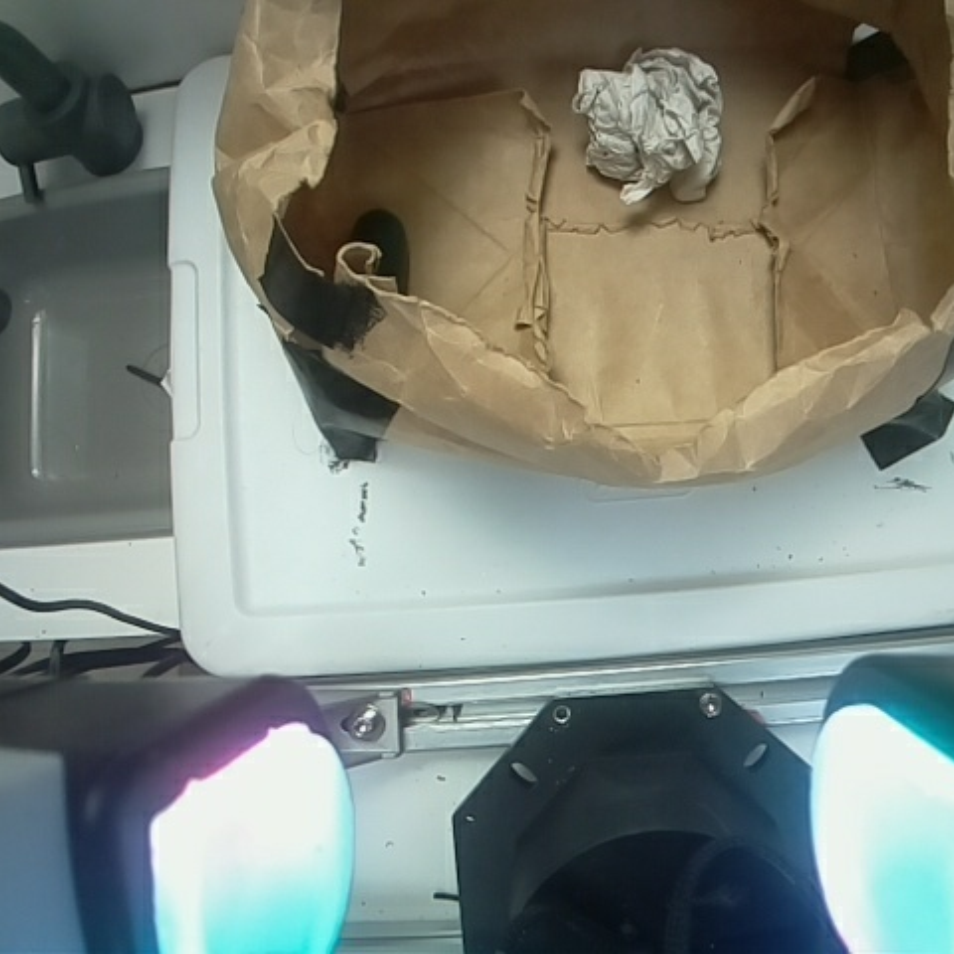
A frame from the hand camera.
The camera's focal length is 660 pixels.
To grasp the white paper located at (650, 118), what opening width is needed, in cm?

Around 5.6 cm across.

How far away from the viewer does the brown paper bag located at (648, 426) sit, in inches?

Somewhere near 11.2 in.

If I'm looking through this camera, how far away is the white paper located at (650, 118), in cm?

I'd say 26.0 cm.

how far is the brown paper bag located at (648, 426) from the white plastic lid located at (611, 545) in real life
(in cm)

Around 5.4 cm, point to point.

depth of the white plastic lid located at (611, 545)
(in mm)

Looks like 286 mm.

